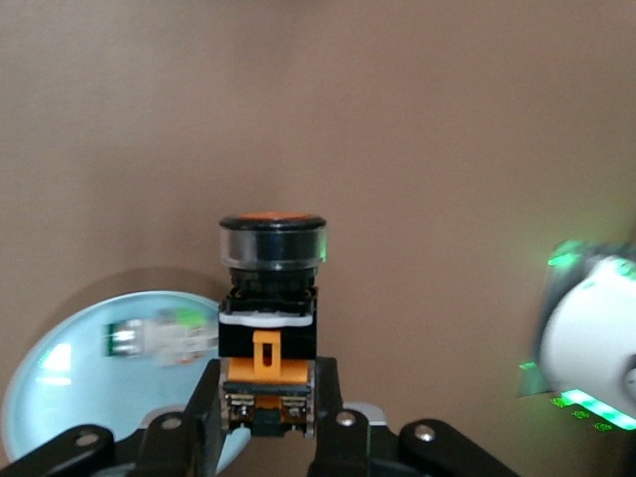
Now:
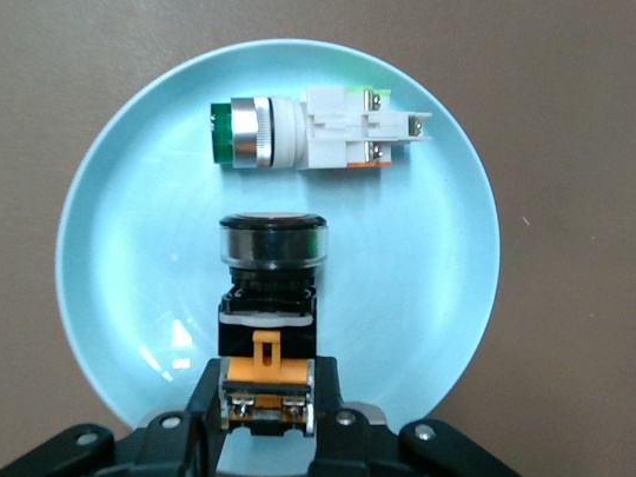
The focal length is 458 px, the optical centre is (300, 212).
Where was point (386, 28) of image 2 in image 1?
[213, 266]
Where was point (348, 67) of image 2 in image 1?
[186, 299]
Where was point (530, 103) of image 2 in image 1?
hidden
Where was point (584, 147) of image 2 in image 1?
[323, 322]
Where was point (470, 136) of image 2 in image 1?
hidden
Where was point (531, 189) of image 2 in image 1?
hidden
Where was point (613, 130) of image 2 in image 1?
[340, 312]
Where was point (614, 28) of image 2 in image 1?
[344, 261]
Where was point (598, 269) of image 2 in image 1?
hidden
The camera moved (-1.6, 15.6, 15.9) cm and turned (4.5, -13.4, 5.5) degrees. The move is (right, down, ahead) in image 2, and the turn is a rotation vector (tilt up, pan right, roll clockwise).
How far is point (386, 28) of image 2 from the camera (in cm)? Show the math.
In image 1: (213, 266)
Lens distortion: small
Corrected for the turn = (213, 266) rotated by (-4.5, 13.4, -5.5) degrees = (328, 305)
Shift in y = 305 - 28 = 277 px
Pixels from centre = 305 - 212 = 93 px
Depth = (focal length * move down - pixels from centre * move ahead) / shift = (458 * 15.6 - 93 * 15.9) / 277 = (7144.8 - 1478.7) / 277 = 5666.1 / 277 = 20.5 cm
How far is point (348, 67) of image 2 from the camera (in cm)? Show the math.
In image 1: (186, 299)
Lens distortion: small
Corrected for the turn = (186, 299) rotated by (-4.5, 13.4, -5.5) degrees = (305, 339)
Shift in y = 339 - 67 = 272 px
Pixels from centre = 339 - 212 = 127 px
Depth = (focal length * move down - pixels from centre * move ahead) / shift = (458 * 15.6 - 127 * 15.9) / 272 = (7144.8 - 2019.3) / 272 = 5125.5 / 272 = 18.8 cm
